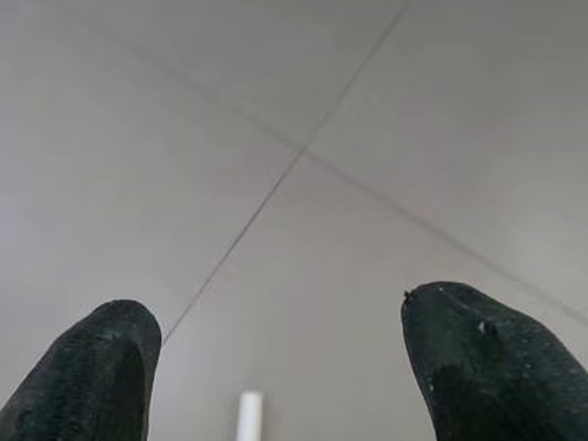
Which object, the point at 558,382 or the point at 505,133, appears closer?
the point at 558,382

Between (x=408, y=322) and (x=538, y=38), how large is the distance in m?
0.897

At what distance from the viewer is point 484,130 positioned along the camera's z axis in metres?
0.837

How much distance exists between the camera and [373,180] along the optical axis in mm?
793

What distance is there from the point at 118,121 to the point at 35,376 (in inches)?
30.83

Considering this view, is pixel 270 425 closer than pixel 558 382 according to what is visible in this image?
No

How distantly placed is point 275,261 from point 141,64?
1.145ft

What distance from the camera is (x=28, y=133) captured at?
2.613 feet

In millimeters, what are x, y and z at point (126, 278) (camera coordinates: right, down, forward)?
(-216, 75, 733)

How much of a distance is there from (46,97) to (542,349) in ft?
2.800

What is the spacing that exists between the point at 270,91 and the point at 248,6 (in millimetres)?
141

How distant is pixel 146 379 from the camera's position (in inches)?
3.49

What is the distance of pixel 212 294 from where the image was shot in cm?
72.4

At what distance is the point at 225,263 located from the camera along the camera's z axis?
0.742 meters

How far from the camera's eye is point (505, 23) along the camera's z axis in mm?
887

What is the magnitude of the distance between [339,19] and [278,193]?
28.3 cm

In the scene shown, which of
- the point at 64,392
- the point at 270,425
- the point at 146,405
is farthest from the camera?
the point at 270,425

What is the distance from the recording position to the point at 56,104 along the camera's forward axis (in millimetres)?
809

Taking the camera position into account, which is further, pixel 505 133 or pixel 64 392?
pixel 505 133

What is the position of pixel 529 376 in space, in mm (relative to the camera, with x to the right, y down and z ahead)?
(27, 18, 69)

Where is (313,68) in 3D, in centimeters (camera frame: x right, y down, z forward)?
(2.6, -21.3, 84.4)

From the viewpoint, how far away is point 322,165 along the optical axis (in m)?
0.796

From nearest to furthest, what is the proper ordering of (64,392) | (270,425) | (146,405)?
1. (64,392)
2. (146,405)
3. (270,425)
